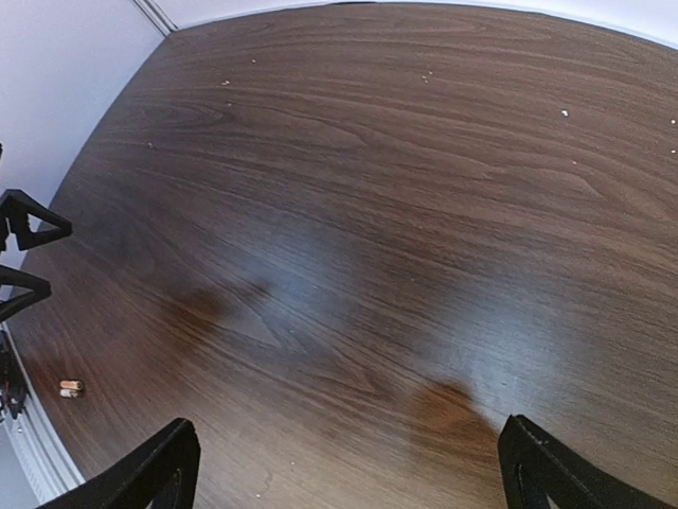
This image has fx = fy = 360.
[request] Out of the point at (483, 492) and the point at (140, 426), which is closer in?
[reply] The point at (483, 492).
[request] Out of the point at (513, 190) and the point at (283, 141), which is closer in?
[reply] The point at (513, 190).
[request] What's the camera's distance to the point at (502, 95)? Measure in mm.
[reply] 286 mm.
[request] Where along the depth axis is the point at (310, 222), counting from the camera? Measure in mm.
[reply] 299 mm.
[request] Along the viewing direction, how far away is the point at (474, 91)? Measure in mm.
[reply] 298 mm.
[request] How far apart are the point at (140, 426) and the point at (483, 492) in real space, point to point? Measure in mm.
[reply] 303 mm.
